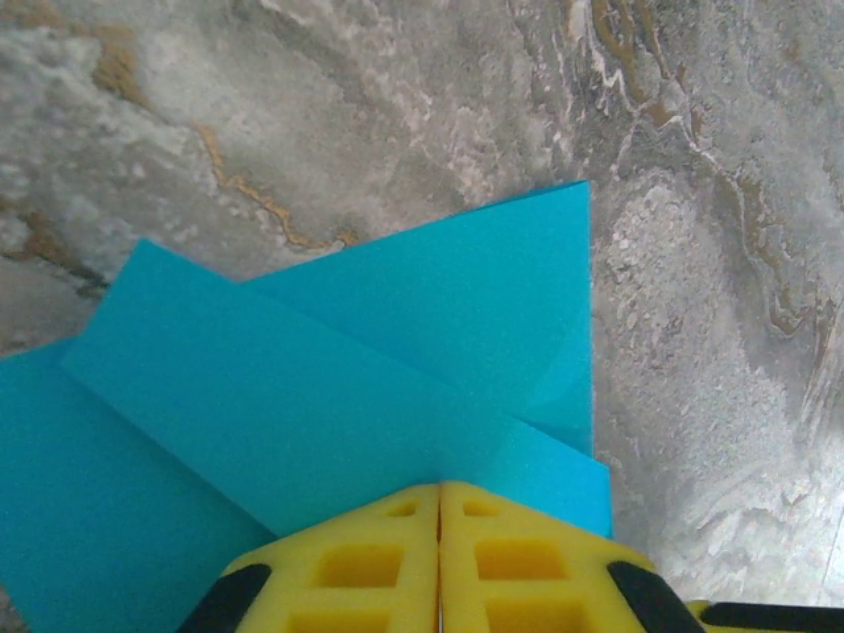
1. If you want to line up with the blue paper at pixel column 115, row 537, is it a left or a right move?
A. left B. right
A.
